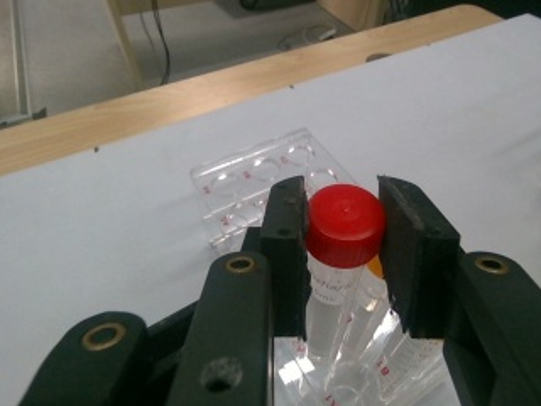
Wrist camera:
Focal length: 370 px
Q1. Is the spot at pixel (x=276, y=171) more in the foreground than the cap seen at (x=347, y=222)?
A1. No

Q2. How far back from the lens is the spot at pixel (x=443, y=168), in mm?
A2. I'd say 305 millimetres.

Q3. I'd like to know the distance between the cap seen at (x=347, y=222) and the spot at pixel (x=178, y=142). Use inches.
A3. I'd say 10.8 inches.

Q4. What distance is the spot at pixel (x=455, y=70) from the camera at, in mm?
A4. Its depth is about 405 millimetres.

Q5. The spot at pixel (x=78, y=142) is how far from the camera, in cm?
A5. Around 37.3 centimetres.

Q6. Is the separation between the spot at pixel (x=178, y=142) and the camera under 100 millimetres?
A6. No

